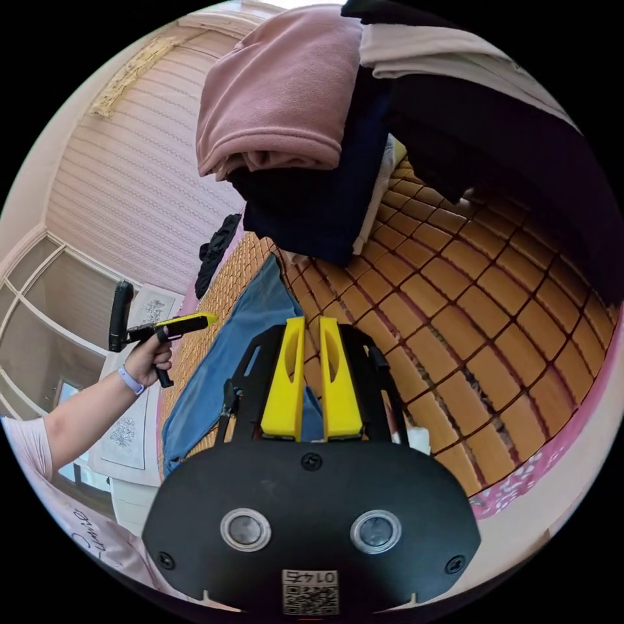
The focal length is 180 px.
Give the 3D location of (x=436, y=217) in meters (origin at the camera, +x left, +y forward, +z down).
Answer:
(-0.116, 0.133, -0.094)

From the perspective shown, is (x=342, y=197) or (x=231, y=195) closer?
(x=342, y=197)

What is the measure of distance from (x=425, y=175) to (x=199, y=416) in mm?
519

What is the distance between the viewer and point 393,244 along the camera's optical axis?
0.159 m

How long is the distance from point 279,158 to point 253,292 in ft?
0.767

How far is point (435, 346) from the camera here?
0.347 feet

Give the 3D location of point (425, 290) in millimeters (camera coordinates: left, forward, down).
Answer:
(-86, 124, -21)

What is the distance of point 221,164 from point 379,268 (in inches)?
8.70

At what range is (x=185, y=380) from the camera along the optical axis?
1.756ft

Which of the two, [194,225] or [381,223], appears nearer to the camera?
[381,223]

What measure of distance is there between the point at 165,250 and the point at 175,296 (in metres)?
0.531

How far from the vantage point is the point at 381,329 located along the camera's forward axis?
5.46 inches

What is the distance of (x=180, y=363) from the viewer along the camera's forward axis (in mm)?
696

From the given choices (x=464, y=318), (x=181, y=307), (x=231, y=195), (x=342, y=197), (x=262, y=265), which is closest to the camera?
(x=464, y=318)

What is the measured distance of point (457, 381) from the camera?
0.087m

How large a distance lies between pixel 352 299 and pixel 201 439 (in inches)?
16.52

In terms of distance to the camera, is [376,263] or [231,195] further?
[231,195]

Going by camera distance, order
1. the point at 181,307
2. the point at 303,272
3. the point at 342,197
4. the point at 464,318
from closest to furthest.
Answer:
1. the point at 464,318
2. the point at 342,197
3. the point at 303,272
4. the point at 181,307

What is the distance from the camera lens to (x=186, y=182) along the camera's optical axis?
105.5 cm

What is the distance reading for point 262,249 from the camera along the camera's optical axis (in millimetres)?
427

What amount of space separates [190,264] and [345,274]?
1974 mm

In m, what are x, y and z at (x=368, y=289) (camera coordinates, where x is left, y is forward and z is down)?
(-0.050, 0.161, -0.026)

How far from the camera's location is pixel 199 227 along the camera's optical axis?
4.528 ft
